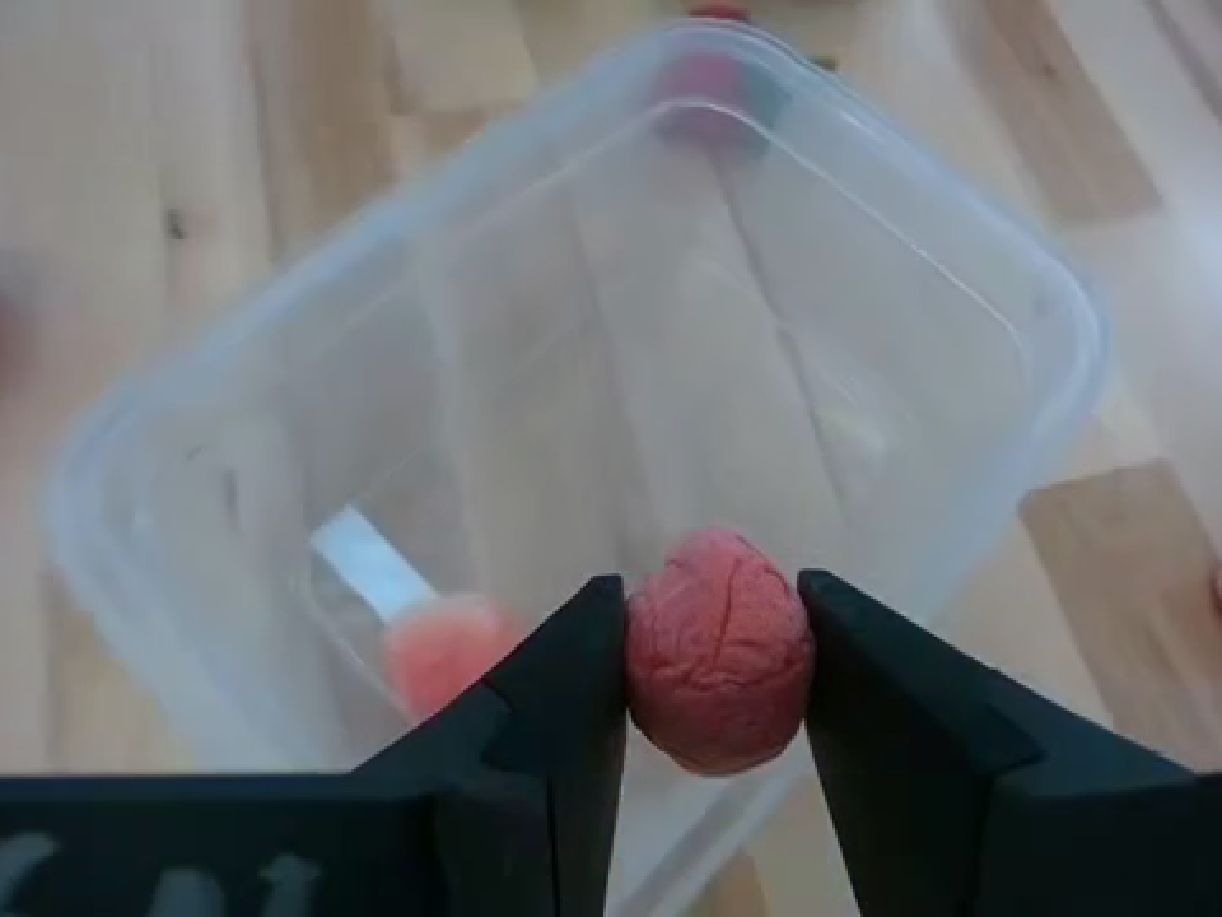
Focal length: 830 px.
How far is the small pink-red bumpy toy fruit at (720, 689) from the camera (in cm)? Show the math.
Actual size ≈ 2.8 cm
Edges: (720, 531), (720, 775)
Size in the image = 775 − 531 = 244 px
Depth = focal length × actual size ÷ size in the image = 830 × 2.8 ÷ 244 = 9.5 cm
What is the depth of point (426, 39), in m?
0.247
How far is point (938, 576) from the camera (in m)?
0.142
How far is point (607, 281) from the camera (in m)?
0.217
